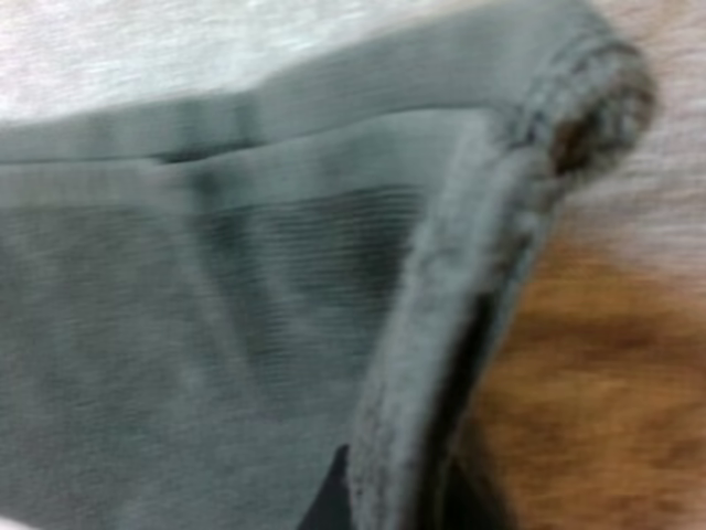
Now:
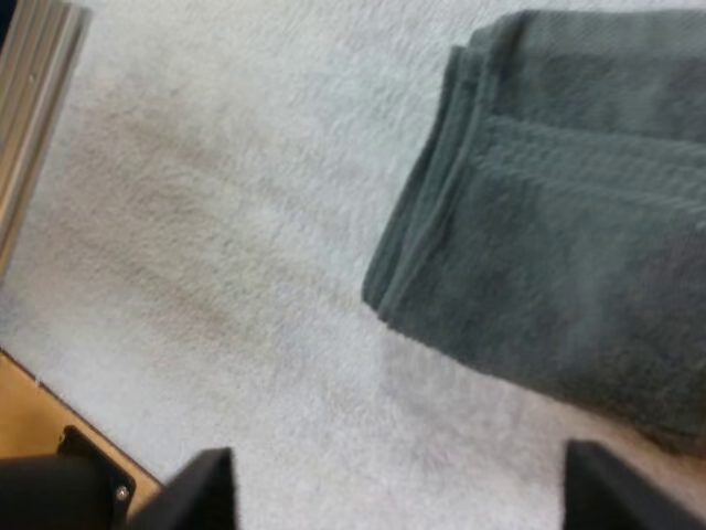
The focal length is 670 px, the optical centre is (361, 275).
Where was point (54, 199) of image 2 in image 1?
out of view
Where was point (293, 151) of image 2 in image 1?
out of view
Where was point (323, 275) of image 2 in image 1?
out of view
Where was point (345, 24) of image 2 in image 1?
out of view
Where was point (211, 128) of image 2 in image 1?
out of view
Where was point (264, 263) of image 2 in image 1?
out of view
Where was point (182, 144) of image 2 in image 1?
out of view
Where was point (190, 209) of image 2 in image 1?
out of view
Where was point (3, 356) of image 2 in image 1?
out of view
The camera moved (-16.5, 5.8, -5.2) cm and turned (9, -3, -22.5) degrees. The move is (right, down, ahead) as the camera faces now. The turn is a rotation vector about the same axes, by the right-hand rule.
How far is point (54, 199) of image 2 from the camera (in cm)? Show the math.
Match in image 1: out of view, so can't triangulate
Depth by eye ≈ 49.3 cm
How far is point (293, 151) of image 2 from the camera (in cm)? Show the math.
Match in image 1: out of view, so can't triangulate
Depth by eye ≈ 37.3 cm
